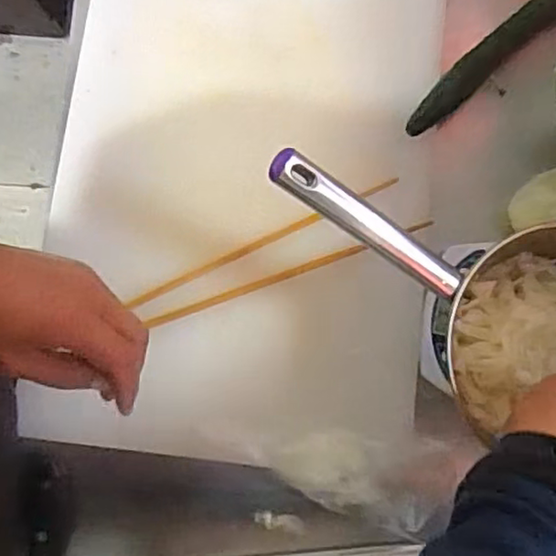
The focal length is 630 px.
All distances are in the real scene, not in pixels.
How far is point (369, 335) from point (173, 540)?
268 mm

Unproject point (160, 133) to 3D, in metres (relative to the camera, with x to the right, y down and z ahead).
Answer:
(-0.113, -0.139, 0.603)

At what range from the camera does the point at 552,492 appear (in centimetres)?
32.4

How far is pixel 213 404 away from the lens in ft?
1.888

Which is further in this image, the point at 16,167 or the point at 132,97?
the point at 16,167

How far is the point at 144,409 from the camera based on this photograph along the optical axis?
1.877 ft

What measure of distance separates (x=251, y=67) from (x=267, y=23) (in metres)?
0.052

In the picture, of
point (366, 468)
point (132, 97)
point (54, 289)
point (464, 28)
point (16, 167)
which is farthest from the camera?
point (16, 167)

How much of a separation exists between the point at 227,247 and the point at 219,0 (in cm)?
25.1

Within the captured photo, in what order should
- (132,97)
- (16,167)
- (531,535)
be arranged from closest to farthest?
(531,535) → (132,97) → (16,167)

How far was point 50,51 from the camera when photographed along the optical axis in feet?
4.571

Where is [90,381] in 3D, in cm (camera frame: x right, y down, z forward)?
(-11.6, 6.4, 40.0)

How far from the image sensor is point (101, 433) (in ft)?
1.856

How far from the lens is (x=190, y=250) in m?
0.591

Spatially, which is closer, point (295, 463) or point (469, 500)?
point (469, 500)

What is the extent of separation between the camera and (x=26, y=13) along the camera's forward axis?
127.5 cm

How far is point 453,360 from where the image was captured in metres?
0.497

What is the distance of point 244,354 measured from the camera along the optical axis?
0.582m

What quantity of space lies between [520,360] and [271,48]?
36.9 centimetres

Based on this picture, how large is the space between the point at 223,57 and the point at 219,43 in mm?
16

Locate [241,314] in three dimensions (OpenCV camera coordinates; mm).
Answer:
(-33, 33, 585)

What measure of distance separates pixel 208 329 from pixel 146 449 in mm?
116

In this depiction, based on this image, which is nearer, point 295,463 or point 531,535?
point 531,535
